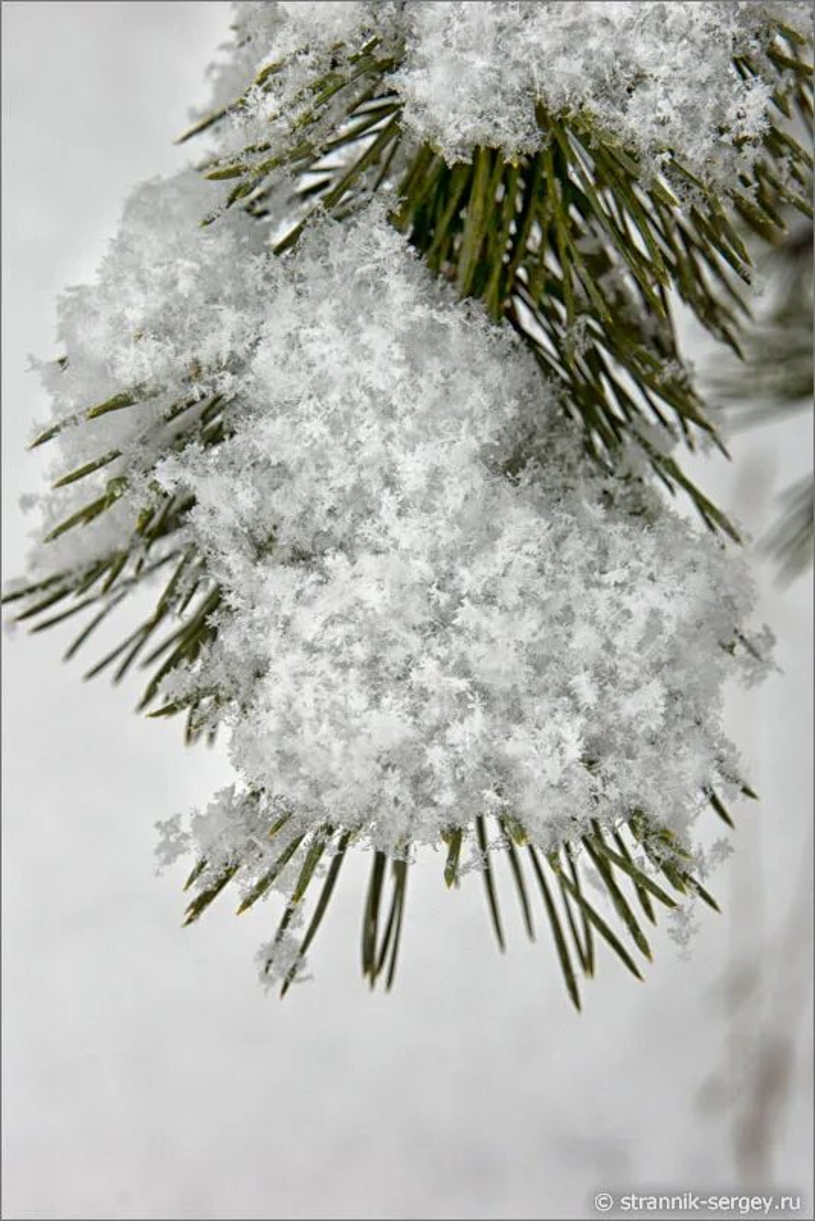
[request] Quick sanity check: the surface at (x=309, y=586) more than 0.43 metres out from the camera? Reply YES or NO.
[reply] NO
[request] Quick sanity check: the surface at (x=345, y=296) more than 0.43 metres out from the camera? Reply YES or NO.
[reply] NO
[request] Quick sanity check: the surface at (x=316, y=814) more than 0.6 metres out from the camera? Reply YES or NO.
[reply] NO
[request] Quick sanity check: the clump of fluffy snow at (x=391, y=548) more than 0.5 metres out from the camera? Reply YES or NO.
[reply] NO
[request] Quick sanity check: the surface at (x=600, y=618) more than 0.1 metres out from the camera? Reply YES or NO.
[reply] YES
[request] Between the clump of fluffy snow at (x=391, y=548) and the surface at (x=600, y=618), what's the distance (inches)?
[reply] My estimate is 1.4 inches.
